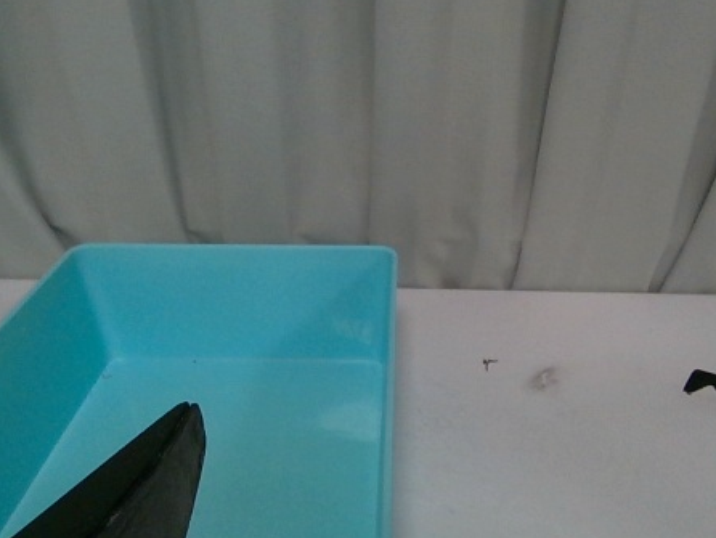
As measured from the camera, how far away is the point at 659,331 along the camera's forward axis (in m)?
0.545

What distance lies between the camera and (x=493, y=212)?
0.548m

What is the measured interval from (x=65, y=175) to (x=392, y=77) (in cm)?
29.8

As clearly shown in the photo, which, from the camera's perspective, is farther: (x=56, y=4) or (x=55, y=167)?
(x=55, y=167)

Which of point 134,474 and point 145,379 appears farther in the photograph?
point 145,379

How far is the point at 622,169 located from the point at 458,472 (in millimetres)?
276

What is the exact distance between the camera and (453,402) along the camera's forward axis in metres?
0.478

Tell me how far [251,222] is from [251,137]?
8.2 cm

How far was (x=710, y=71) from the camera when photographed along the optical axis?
456 millimetres

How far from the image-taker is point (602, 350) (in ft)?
1.717

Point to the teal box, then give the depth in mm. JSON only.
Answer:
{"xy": [387, 360], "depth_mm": 392}

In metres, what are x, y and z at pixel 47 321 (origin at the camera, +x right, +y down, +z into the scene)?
(-0.213, 0.036, 0.450)

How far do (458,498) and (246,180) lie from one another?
30.5 cm

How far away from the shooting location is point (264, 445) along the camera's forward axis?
1.441 feet

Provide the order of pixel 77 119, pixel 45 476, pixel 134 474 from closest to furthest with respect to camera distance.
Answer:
pixel 134 474
pixel 45 476
pixel 77 119

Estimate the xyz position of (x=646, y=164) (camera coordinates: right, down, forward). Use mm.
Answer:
(233, -84, 504)

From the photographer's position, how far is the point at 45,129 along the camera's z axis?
1.771 feet

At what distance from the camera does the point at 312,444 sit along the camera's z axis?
0.439 meters
